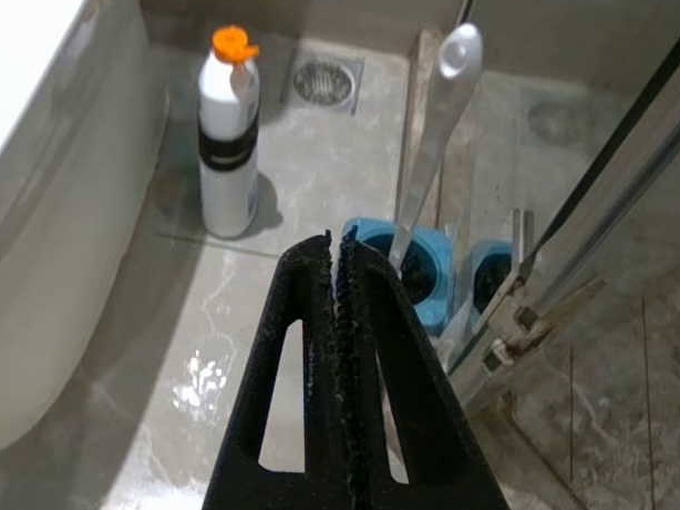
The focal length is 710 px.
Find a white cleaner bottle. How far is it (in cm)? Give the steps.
Pixel: (230, 70)
Endpoints: (198, 131), (257, 131)
Size in the image = 257 - 198 = 59 px
Real size: about 5.8 cm
Depth = focal length * real size / size in the image = 710 * 5.8 / 59 = 69.8 cm
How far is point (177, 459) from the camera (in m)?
0.722
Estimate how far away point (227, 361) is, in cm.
77.2
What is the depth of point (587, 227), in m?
0.361
